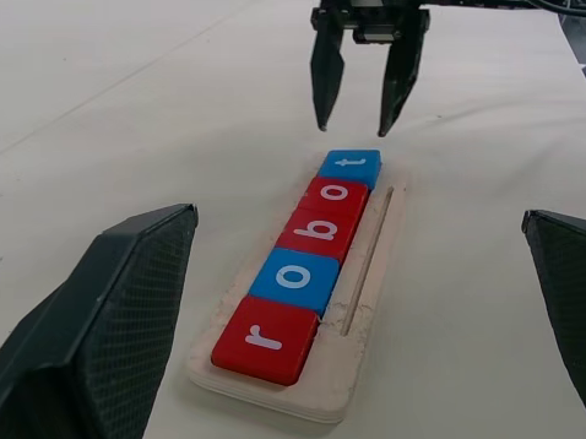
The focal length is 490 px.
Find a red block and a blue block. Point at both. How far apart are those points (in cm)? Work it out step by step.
Red block: at (266, 339), depth ≈ 17.9 cm
Blue block: at (293, 277), depth ≈ 20.5 cm
Offset across the image ≈ 2.0 cm
Depth offset = 20.5 - 17.9 = 2.6 cm
Straight-line distance = sqrt(offset across the image^2 + depth offset^2) = sqrt(2.0^2 + 2.6^2) = 3.3 cm
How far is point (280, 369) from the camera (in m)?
0.168
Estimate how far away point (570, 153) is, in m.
0.329
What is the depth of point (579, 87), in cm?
43.3
